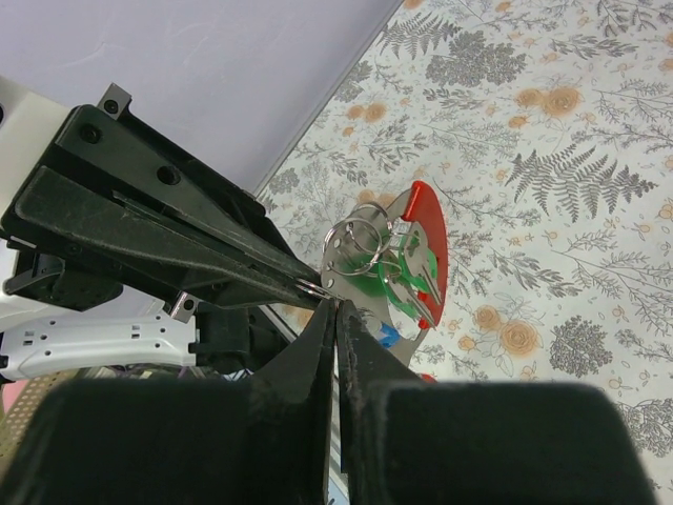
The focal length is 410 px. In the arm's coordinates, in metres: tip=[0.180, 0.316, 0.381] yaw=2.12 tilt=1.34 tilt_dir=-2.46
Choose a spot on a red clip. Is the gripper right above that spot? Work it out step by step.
Red clip: at (424, 209)
Going straight down, the gripper lands at: (388, 334)
Gap right in the picture ≈ 0.021 m
Gap up in the picture ≈ 0.059 m
Picture right, in the arm's axes = (cos(yaw), sin(yaw)) = (cos(2.12), sin(2.12)) = (-0.522, 0.853)
Picture up, in the arm's axes = (-sin(yaw), cos(yaw)) = (-0.853, -0.522)
Move = gap right × picture right + gap up × picture up = 0.021 × (-0.522, 0.853) + 0.059 × (-0.853, -0.522) = (-0.061, -0.013) m
Goal = tip + move = (0.180, 0.316) + (-0.061, -0.013) = (0.119, 0.303) m
Length of the move = √((-0.061)² + (-0.013)²) = 0.062 m
Lined up (within 0.02 m)? 0.062 ≥ 0.02, so no
